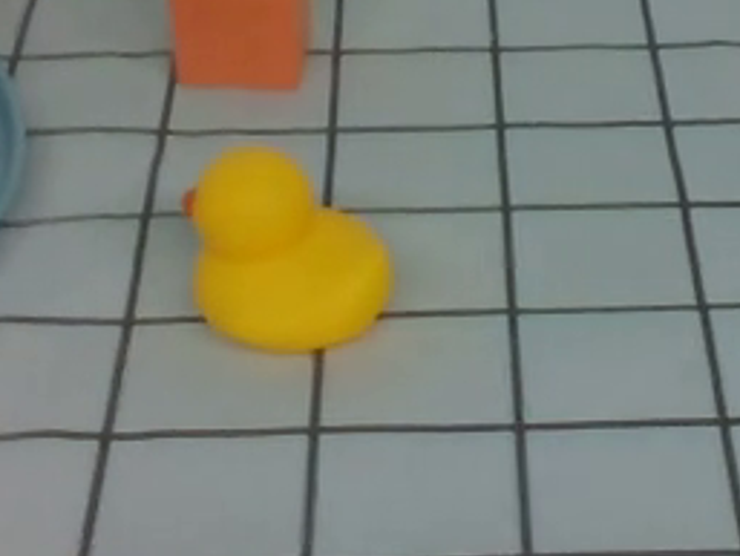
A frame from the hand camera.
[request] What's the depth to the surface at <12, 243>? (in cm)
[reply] 42.2 cm
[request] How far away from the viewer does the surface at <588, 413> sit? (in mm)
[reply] 381 mm
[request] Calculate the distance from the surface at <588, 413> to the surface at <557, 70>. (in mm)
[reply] 124 mm
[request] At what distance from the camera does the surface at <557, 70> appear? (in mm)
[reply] 470 mm
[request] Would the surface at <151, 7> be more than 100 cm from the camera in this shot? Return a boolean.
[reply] false
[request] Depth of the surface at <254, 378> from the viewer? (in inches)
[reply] 15.3 in
